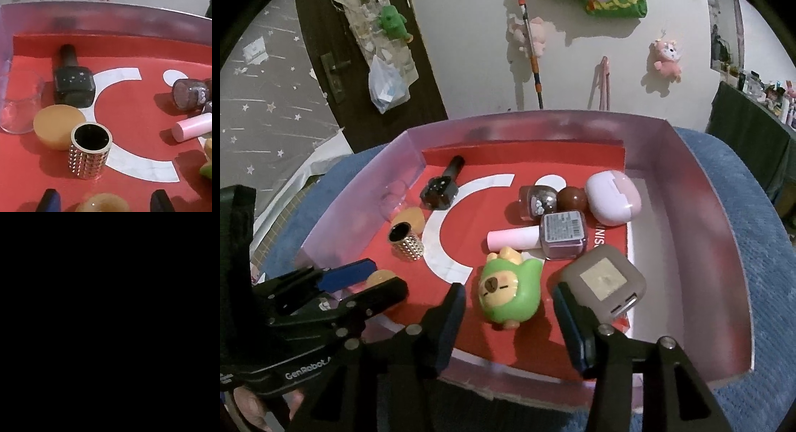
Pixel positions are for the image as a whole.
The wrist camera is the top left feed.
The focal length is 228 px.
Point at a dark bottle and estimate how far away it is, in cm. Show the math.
Position in the image: (72, 79)
Edge pixels: (53, 76), (93, 75)
Size in pixels = sqrt((93 - 53)^2 + (76 - 75)^2) = 40 px
Actual size: about 3.4 cm
Depth = focal length * actual size / size in pixels = 228 * 3.4 / 40 = 19.4 cm
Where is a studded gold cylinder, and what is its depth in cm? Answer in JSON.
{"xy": [89, 152], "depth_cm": 12.9}
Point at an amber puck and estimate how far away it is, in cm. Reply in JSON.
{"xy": [56, 125], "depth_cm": 15.7}
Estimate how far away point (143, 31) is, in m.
0.233
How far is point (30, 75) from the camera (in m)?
0.208
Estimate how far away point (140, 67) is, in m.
0.244
